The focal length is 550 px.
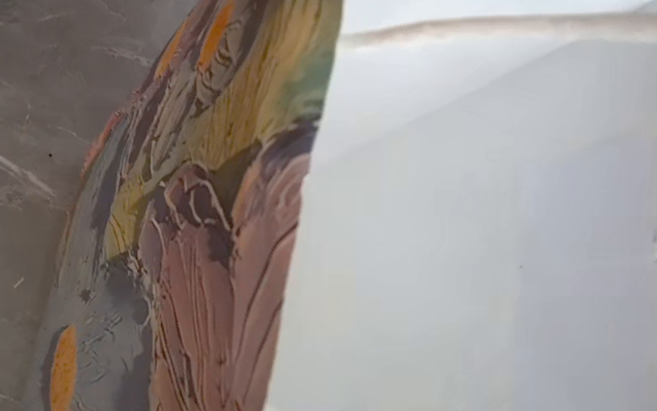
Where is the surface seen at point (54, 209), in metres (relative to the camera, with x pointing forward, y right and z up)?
(0.338, -0.180, -0.002)

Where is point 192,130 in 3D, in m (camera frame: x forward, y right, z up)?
(0.128, -0.032, 0.016)

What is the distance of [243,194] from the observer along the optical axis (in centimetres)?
10.3

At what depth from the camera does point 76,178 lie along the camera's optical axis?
35.0cm

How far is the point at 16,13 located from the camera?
36.4 cm

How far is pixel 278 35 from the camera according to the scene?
4.33 inches

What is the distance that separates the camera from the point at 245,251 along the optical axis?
9.7 cm

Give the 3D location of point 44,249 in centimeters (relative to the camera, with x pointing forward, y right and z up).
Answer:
(32.8, -18.4, -2.5)

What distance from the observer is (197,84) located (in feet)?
0.437

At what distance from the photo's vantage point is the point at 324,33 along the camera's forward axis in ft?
0.330

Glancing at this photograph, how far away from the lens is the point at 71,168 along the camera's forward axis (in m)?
0.350

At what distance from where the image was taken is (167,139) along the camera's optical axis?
0.138 meters
